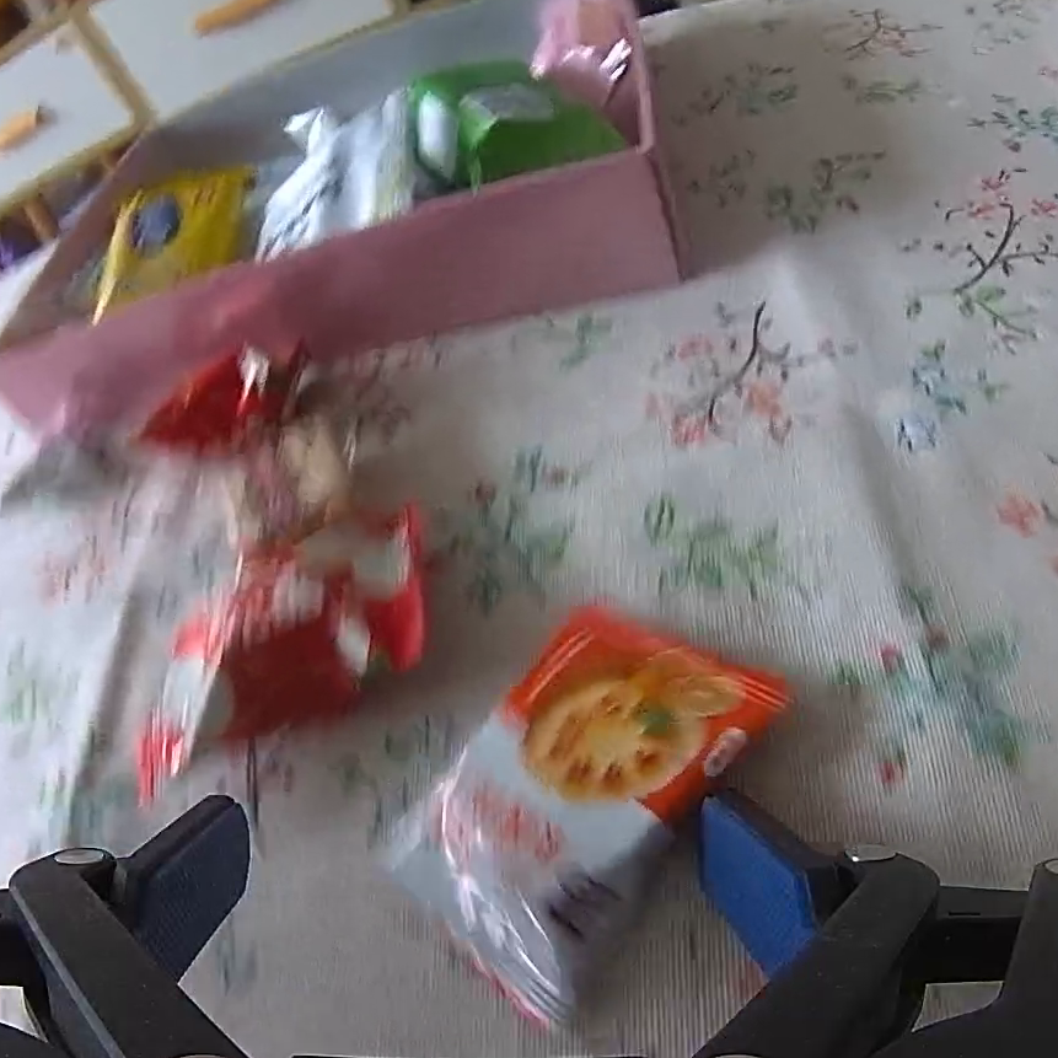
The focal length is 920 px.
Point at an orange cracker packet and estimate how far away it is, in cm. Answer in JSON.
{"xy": [542, 836], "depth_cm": 15.5}
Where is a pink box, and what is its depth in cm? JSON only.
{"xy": [590, 231], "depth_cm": 23.8}
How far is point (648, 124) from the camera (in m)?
0.226
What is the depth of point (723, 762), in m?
0.151
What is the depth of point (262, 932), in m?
0.177
